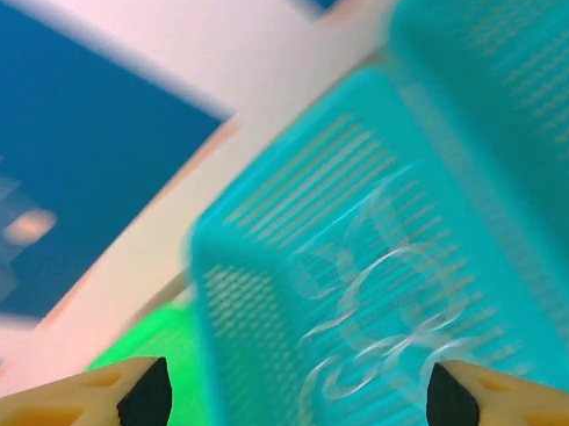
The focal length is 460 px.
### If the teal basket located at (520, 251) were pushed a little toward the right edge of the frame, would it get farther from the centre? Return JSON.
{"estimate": "yes"}

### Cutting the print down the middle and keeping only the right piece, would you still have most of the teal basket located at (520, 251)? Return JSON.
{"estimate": "yes"}

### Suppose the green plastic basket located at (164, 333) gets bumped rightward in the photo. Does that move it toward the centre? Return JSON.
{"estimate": "yes"}

